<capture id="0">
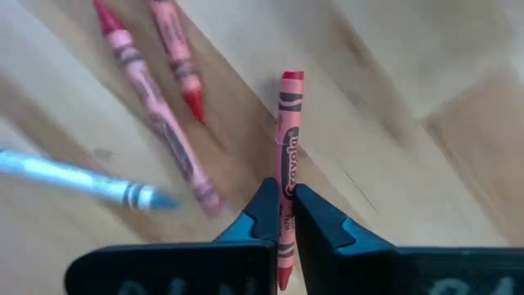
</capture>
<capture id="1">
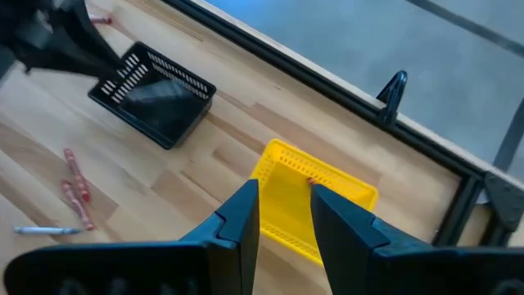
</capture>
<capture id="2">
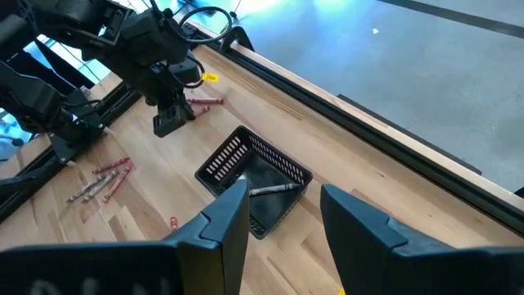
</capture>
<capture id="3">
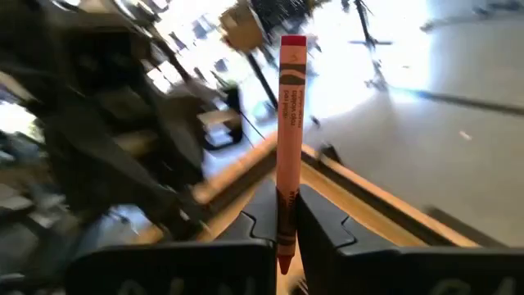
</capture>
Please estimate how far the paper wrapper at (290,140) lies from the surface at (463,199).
157.6 cm.
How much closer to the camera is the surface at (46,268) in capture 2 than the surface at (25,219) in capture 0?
9.0 cm.
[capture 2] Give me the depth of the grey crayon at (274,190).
41.8 cm.
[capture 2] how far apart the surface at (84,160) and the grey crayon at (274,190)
46.5 cm.
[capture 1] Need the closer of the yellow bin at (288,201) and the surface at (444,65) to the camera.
The yellow bin at (288,201).
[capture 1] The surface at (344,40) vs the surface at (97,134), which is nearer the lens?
The surface at (97,134).
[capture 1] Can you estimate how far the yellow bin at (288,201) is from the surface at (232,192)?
8.2 cm.
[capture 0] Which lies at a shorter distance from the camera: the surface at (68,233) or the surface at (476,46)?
The surface at (476,46).
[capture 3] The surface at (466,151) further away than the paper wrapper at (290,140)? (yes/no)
Yes.
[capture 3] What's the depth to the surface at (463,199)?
130.6 cm.
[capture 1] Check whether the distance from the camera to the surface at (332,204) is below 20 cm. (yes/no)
Yes.
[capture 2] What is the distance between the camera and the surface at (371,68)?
152.9 cm.
